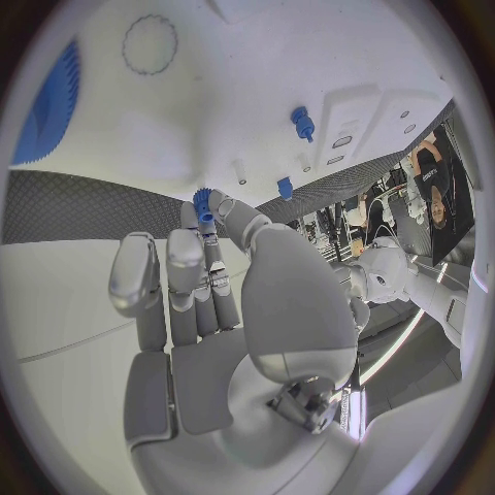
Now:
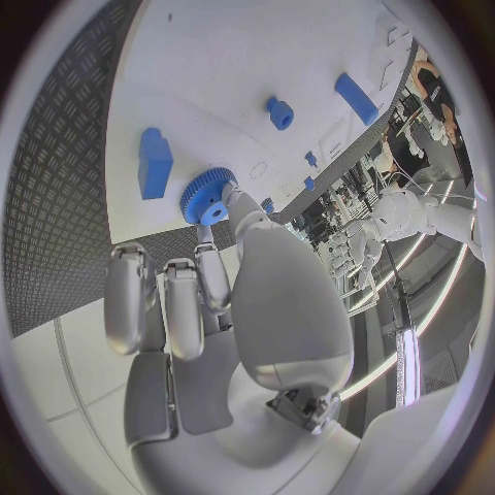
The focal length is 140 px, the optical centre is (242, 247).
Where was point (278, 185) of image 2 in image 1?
[226, 150]
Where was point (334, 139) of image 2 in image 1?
[348, 123]
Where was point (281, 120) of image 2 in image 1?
moved
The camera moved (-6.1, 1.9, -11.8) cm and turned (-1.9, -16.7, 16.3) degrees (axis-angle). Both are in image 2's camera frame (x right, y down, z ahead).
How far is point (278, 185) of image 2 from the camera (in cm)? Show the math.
In image 1: (226, 150)
Lens distortion: too large to triangulate
Depth by eye ≈ 22.1 cm
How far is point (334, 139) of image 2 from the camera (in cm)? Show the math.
In image 1: (348, 123)
Lens distortion: too large to triangulate
Depth by eye ≈ 17.4 cm
